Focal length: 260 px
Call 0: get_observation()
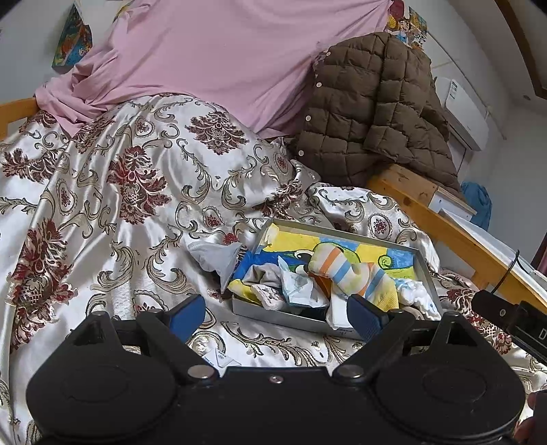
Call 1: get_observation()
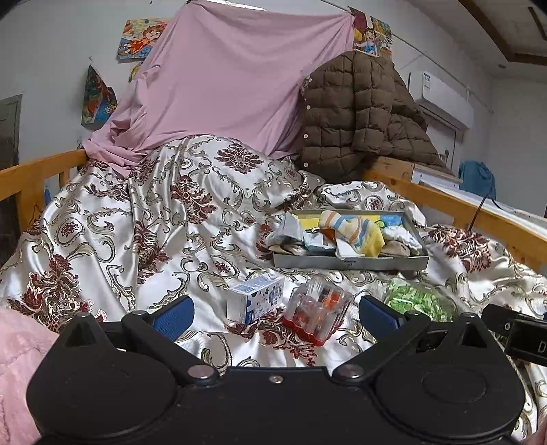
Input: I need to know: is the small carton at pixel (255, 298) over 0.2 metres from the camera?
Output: Yes
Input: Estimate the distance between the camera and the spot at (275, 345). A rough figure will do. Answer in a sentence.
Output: The depth is 0.29 metres.
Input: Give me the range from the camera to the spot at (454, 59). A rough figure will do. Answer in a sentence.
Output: It's roughly 1.56 metres from the lens.
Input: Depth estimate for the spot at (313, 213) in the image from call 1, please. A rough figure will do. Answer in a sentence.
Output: Its depth is about 0.78 metres.
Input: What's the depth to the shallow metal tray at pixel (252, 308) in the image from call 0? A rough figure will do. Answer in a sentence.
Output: Its depth is about 0.36 metres.
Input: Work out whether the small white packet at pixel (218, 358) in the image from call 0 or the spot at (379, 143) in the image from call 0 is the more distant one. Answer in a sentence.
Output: The farther one is the spot at (379, 143) in the image from call 0.
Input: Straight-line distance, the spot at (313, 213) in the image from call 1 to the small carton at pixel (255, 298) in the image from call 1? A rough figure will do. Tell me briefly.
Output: Around 0.46 metres, point to point.
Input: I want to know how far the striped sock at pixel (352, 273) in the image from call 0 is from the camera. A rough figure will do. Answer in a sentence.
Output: That's 0.35 metres.
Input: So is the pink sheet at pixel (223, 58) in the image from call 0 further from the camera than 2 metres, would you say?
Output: No
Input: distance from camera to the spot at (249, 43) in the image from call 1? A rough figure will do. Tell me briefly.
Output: 1.22 metres or so.
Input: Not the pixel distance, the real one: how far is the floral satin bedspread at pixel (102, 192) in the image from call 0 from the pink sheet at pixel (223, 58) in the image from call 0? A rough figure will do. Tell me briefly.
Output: Just about 0.81 metres.
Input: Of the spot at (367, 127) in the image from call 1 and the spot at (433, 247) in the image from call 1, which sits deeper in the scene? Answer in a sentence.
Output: The spot at (367, 127) in the image from call 1 is farther.
